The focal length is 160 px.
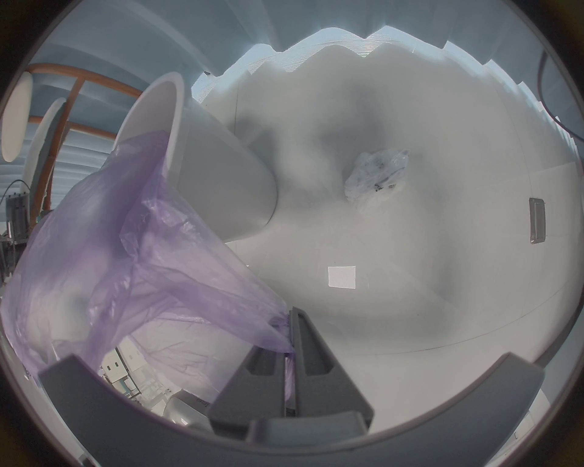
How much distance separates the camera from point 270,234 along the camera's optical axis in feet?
1.065

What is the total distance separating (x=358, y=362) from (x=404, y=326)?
0.128 m

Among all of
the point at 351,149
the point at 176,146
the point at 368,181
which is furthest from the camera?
the point at 351,149

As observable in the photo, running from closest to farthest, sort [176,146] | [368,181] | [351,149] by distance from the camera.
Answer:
[176,146] → [368,181] → [351,149]

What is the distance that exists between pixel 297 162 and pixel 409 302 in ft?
1.164

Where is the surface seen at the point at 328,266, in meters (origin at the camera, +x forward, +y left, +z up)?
(0.290, -0.070, -0.061)

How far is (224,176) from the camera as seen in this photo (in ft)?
0.480

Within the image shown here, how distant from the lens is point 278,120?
12.46 inches

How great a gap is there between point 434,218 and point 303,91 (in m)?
0.395

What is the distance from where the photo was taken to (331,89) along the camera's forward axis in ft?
0.909

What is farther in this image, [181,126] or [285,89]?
[285,89]

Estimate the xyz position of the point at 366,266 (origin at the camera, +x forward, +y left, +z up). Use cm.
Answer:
(26.9, -13.7, -5.9)

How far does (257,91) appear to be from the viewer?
1.094 ft

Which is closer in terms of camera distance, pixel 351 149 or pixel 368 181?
pixel 368 181

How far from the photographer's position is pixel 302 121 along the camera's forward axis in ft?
0.984

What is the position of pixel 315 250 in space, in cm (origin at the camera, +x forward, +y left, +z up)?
(29.7, -4.6, -3.0)

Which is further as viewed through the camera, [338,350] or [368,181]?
[338,350]

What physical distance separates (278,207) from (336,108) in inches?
9.84

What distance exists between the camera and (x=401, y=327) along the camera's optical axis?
24.6cm

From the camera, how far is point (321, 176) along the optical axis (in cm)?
29.1

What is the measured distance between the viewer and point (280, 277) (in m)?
0.319

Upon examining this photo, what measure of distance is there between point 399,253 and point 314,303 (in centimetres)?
18.9

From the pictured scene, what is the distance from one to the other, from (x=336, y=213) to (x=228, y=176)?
7.89 inches
